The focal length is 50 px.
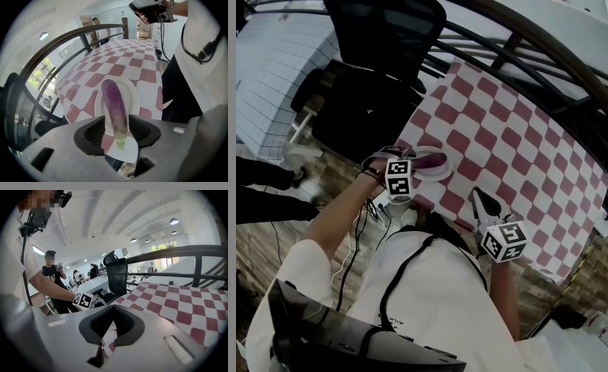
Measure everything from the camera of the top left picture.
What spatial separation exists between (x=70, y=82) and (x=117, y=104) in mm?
312

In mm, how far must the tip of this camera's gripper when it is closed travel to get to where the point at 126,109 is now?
38

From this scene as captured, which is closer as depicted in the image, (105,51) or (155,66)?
(155,66)

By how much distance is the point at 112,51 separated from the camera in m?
0.388

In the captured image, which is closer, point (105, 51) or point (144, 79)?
point (144, 79)

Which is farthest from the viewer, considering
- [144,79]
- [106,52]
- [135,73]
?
[106,52]

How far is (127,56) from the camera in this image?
301 millimetres

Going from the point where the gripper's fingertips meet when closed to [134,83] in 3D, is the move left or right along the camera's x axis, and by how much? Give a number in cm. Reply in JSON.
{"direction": "right", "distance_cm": 6.4}

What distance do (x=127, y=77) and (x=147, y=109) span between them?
0.138m

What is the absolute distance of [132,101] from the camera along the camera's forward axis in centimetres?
14.8

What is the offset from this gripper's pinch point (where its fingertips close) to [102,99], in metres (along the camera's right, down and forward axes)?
(-0.049, -0.026, 0.058)

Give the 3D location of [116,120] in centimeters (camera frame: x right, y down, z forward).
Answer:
(0.3, 6.4, 10.7)

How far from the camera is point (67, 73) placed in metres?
0.336

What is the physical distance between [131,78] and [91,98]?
0.169m

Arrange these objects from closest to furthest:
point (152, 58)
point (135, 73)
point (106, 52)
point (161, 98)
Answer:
point (161, 98)
point (135, 73)
point (152, 58)
point (106, 52)

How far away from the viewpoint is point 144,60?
261mm

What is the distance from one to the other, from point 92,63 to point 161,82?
0.393 m

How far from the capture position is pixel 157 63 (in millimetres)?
232

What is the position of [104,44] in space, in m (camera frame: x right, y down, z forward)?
(-0.139, -0.604, 0.565)

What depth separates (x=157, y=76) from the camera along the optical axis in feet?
0.617

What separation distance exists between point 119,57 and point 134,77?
0.206m

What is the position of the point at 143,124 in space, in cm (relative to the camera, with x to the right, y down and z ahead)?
(4.4, 5.2, 6.8)

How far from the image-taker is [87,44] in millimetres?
463

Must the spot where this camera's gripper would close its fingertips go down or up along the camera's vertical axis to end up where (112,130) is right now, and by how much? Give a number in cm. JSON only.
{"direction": "down", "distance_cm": 4.6}

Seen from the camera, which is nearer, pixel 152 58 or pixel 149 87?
pixel 149 87

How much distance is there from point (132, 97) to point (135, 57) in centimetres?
27.8

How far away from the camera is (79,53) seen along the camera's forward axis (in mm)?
436
